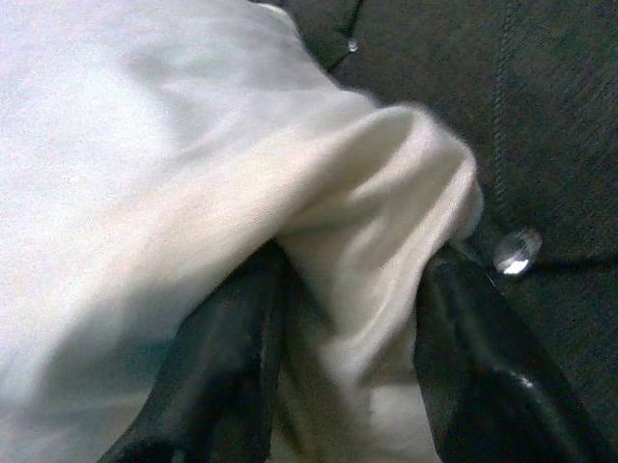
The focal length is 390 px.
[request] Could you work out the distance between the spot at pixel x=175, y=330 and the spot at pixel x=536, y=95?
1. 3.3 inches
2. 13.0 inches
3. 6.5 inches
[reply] 3.
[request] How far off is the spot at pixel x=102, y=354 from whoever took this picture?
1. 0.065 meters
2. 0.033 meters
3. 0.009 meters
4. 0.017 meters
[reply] 1.
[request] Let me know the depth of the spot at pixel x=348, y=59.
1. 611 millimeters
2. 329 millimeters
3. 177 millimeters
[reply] 2.
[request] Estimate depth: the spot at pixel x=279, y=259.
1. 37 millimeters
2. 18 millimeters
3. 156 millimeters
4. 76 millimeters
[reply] 4.
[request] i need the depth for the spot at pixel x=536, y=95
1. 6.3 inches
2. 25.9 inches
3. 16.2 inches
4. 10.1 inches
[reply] 1.
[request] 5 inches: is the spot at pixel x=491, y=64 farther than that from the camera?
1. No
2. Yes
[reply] 2.
